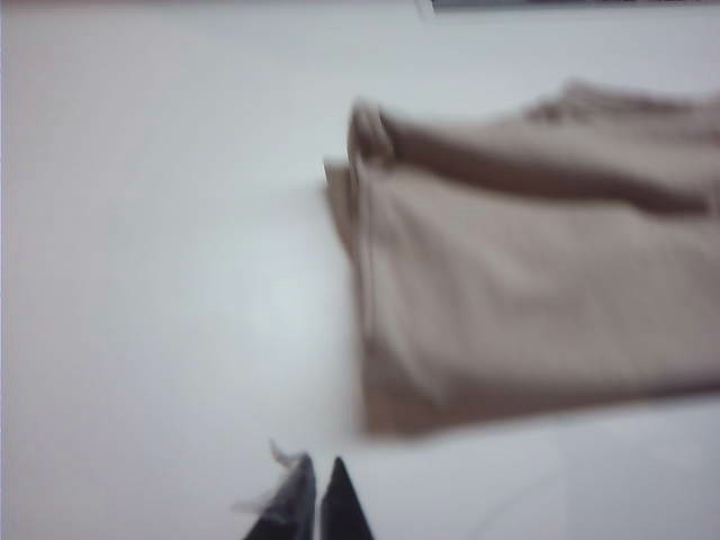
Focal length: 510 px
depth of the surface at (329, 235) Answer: 337 millimeters
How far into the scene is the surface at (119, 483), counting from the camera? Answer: 251 millimeters
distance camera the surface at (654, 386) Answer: 286 millimeters
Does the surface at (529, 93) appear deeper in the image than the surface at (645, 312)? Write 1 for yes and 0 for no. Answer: 1
